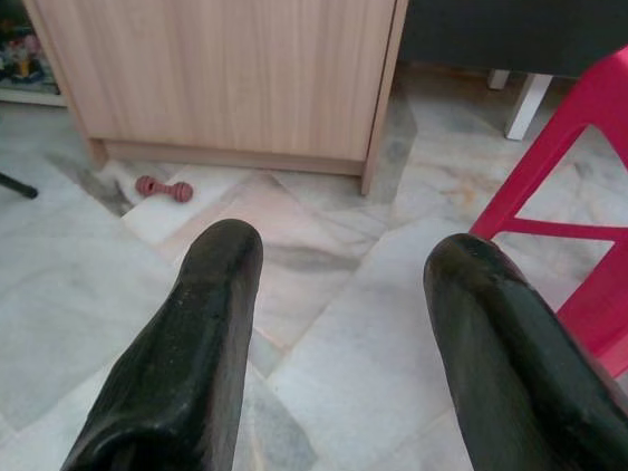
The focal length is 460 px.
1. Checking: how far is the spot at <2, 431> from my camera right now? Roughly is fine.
Close to 59 centimeters.
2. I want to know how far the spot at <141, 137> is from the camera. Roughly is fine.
Somewhere near 86 centimeters.
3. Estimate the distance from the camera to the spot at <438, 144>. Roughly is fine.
About 107 centimeters from the camera.
